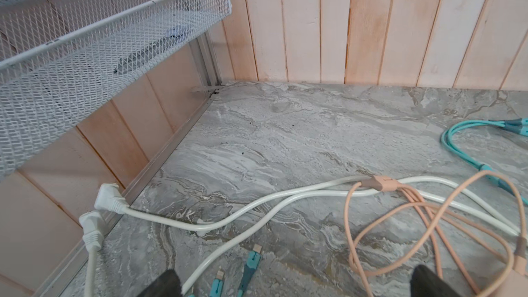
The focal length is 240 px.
Measure the sideways offset of the plug @ (92, 222) from the jaws. I need it in cm. Format: JSON Count right as positive.
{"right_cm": -21.6}

What is the remaining forward travel for the fingers to reach the plug @ (92, 222) in cm? Format: JSON
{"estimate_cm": 13.2}

